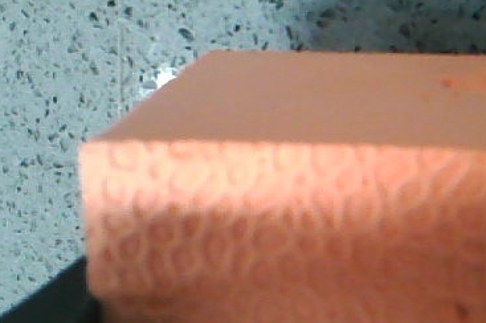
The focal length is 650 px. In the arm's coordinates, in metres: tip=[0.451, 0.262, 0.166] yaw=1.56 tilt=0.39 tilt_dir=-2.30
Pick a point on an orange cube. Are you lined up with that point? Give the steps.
Orange cube: at (321, 225)
Spot straight below the gripper: (346, 244)
Error right in the picture ≈ 0.009 m (measured in the arm's xy plane; from this camera angle, the point appears left of the landing spot)
Error up in the picture ≈ 0.017 m
Picture right, in the arm's axes = (cos(yaw), sin(yaw)) = (cos(1.56), sin(1.56)) = (0.011, 1.000)
Picture up, in the arm's axes = (-sin(yaw), cos(yaw)) = (-1.000, 0.011)
Move = error right · picture right + error up · picture up = 0.009 · (0.011, 1.000) + 0.017 · (-1.000, 0.011) = (-0.017, 0.009) m
Goal = tip + move = (0.451, 0.262) + (-0.017, 0.009) = (0.434, 0.271) m
Length of the move = √((-0.017)² + 0.009²) = 0.019 m
Lined up (within 0.02 m)? 0.019 < 0.02, so yes
